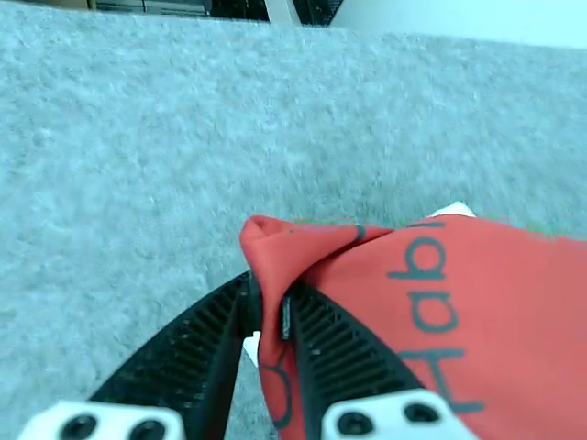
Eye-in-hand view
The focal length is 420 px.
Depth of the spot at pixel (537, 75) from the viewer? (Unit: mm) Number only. 348
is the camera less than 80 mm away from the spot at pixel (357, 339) nope
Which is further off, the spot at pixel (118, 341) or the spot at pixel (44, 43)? spot at pixel (44, 43)
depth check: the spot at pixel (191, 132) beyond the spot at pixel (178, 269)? yep
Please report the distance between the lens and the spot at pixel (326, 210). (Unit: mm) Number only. 256
